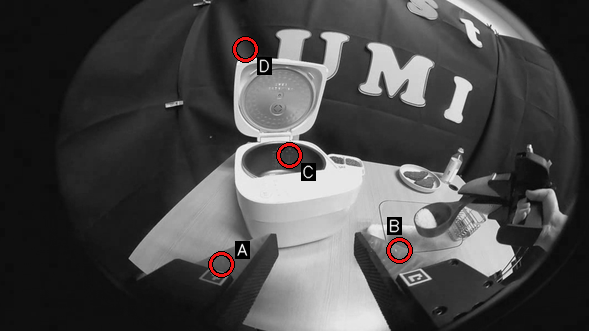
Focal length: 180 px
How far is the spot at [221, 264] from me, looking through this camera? 92mm
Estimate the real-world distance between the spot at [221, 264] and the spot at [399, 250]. 124mm
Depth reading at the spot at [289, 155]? 526mm
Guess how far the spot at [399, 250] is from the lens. 97mm
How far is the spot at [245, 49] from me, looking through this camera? 632mm
